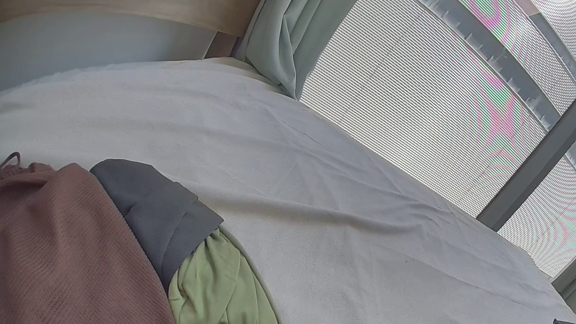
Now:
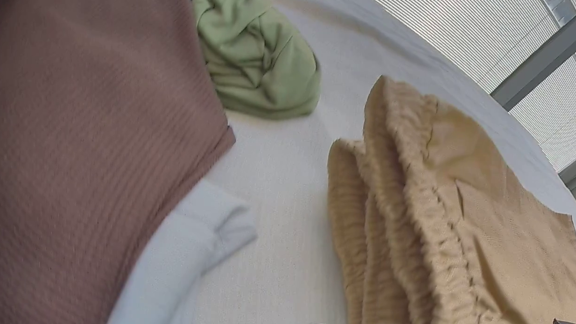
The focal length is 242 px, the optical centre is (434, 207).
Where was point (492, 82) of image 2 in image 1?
[487, 195]
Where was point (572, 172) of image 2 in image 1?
out of view
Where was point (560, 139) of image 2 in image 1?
[559, 238]
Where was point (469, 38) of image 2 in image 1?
[459, 160]
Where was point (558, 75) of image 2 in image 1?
[548, 180]
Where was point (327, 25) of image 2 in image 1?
[304, 226]
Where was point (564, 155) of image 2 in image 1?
[565, 252]
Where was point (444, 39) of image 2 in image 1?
[436, 163]
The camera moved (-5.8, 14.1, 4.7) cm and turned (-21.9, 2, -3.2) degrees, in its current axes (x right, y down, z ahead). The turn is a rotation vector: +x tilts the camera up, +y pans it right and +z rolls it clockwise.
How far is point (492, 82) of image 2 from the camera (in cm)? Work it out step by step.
Match in image 1: (487, 195)
Lens distortion: too large to triangulate
Depth ~ 134.3 cm
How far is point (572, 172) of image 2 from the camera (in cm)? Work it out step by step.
Match in image 1: out of view, so can't triangulate
Depth ~ 188.3 cm
